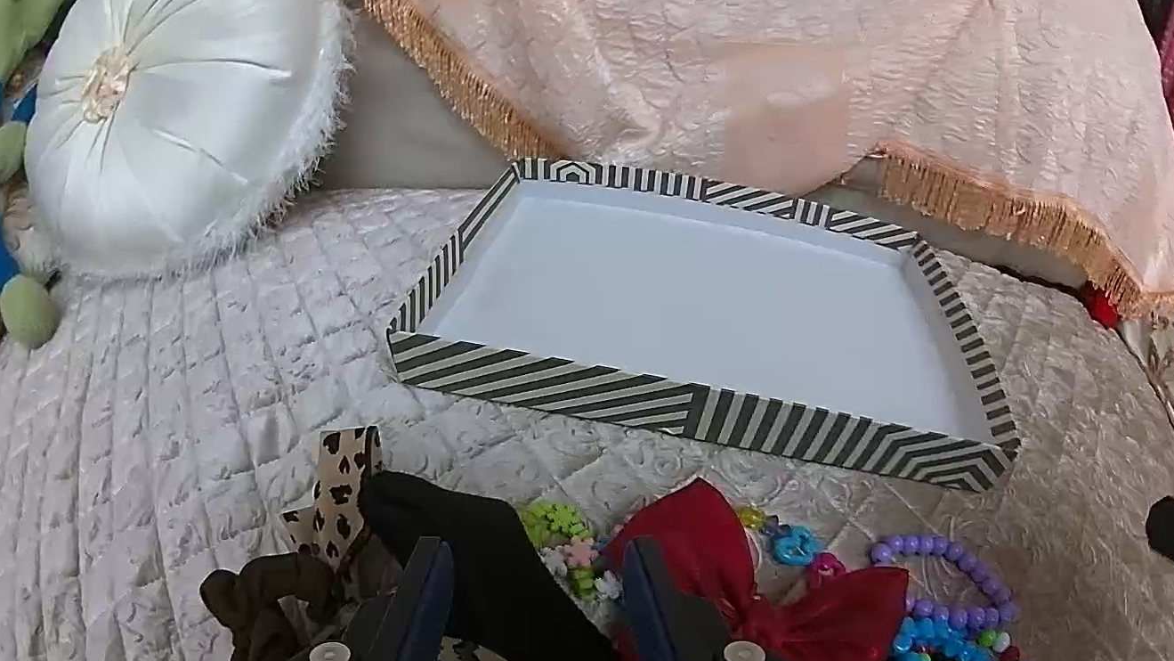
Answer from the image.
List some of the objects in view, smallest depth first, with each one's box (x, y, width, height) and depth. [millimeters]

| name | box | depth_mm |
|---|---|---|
| purple bead bracelet | [870, 534, 148, 97] | 189 |
| striped box lid | [387, 159, 633, 332] | 237 |

